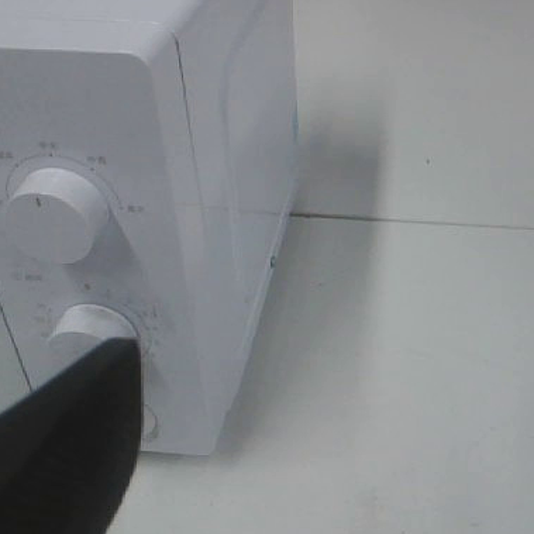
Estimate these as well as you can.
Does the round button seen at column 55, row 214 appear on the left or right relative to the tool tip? Left.
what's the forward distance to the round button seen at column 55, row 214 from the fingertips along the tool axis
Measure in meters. ~0.161 meters.
